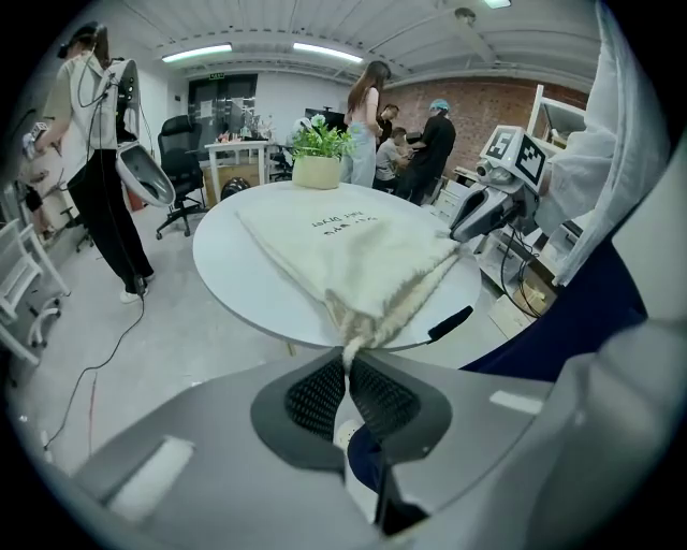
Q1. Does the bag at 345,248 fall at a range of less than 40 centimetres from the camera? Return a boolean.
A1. True

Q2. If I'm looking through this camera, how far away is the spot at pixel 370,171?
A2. 137.7 centimetres.

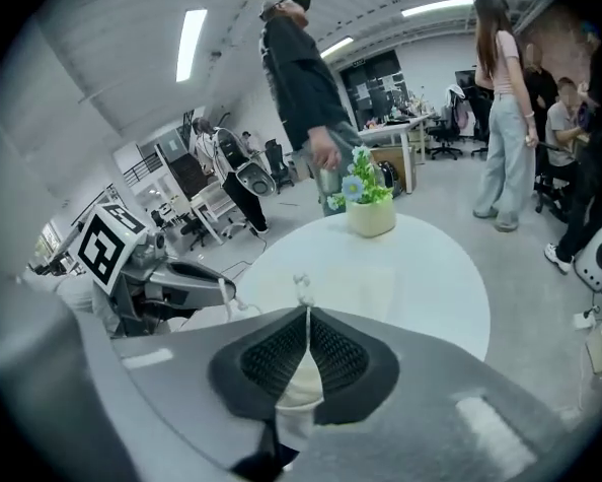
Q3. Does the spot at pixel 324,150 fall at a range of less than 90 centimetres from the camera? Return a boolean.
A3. True

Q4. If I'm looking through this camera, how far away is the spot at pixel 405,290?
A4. 20.1 centimetres.

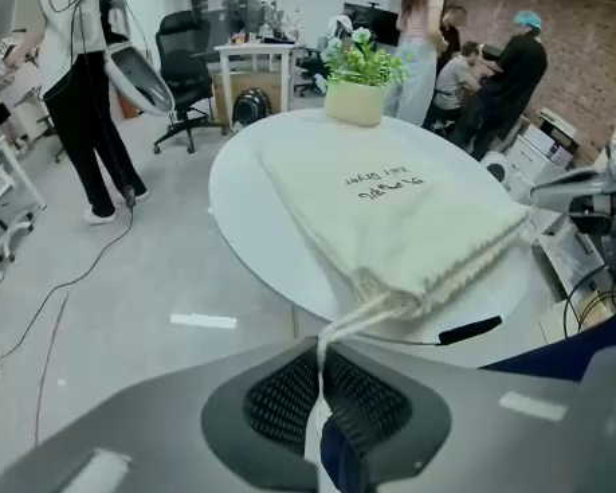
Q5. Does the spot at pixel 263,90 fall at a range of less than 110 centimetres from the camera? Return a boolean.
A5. False

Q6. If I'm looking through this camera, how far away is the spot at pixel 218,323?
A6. 74.4 centimetres.

